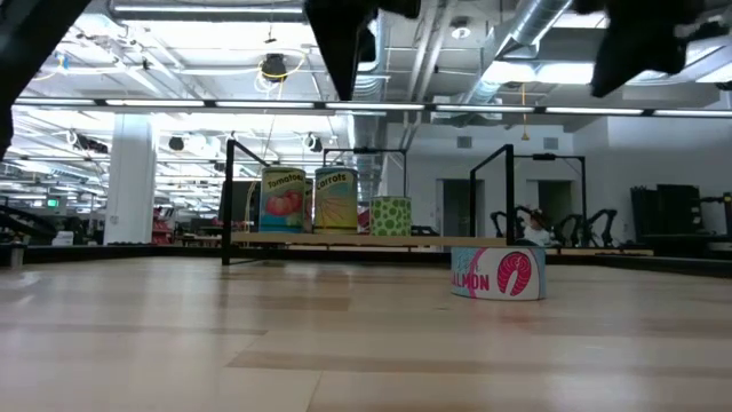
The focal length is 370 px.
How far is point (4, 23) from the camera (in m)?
0.36
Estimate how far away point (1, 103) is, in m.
0.38
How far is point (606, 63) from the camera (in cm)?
33.2
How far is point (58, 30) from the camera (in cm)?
39.0
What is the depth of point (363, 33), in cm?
37.4
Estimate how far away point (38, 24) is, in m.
0.37
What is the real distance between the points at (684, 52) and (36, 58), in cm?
65.3
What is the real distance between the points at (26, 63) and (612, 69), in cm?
56.9
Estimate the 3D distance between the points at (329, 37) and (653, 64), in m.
0.30
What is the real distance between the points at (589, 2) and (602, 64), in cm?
10.2
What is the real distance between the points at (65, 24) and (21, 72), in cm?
6.7
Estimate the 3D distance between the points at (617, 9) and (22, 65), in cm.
57.4
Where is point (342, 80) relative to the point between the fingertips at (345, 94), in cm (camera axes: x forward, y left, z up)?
-1.2, 0.3, 0.9
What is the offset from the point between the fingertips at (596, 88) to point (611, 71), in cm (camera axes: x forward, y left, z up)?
-2.1, 0.0, 0.9
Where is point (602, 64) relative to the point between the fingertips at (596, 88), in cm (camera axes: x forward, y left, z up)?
-1.6, 0.5, 1.7
